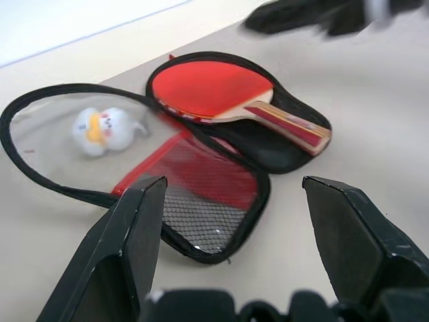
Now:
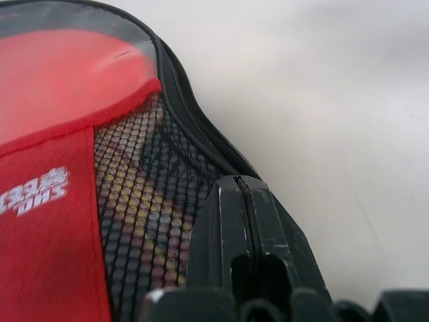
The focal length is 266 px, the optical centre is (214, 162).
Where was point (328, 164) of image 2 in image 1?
[355, 107]
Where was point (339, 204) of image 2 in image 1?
[362, 121]
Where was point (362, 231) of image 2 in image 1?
[374, 130]
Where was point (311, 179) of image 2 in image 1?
[347, 113]
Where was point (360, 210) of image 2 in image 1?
[372, 123]
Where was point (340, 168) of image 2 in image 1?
[360, 108]
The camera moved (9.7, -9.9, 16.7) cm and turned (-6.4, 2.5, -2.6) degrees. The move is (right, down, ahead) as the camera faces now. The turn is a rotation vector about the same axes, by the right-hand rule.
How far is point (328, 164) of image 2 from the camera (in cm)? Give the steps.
Match in image 1: (355, 107)
Lens distortion: small
Corrected for the turn = (355, 107) rotated by (6.4, -2.5, 2.6) degrees = (347, 83)
Parallax in y = 83 - 164 = -81 px
Pixels from centre = 83 - 162 = -79 px
Depth = (focal length · move down - pixels from centre · move ahead) / parallax = (266 · (-9.9) - (-79) · 16.7) / (-81) = (-2633.4 - (-1319.3)) / (-81) = -1314.1 / (-81) = 16.2 cm
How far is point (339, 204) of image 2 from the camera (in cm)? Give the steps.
Match in image 1: (362, 121)
Lens distortion: small
Corrected for the turn = (362, 121) rotated by (6.4, -2.5, 2.6) degrees = (353, 98)
Parallax in y = 98 - 204 = -106 px
Pixels from centre = 98 - 162 = -64 px
Depth = (focal length · move down - pixels from centre · move ahead) / parallax = (266 · (-9.9) - (-64) · 16.7) / (-106) = (-2633.4 - (-1068.8)) / (-106) = -1564.6 / (-106) = 14.8 cm
